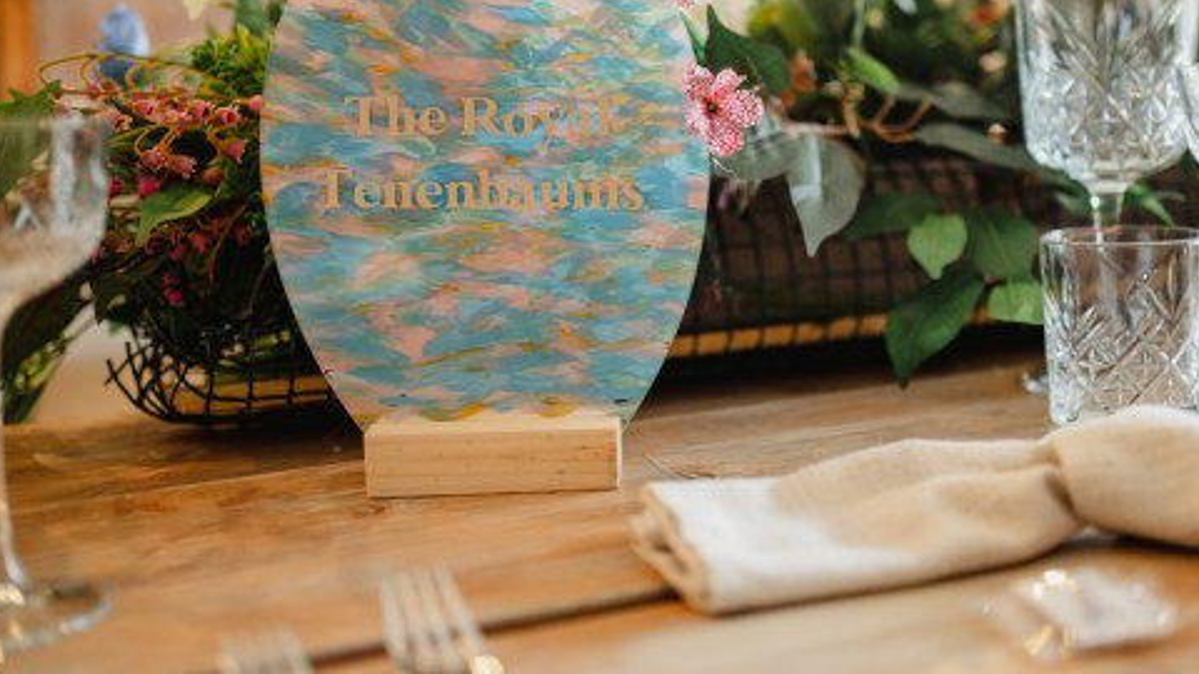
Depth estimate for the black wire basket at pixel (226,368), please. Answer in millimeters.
about 1009 millimeters
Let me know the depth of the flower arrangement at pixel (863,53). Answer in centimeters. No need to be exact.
about 118 centimeters
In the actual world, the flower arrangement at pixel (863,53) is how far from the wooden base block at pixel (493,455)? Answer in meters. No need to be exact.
about 0.37 meters
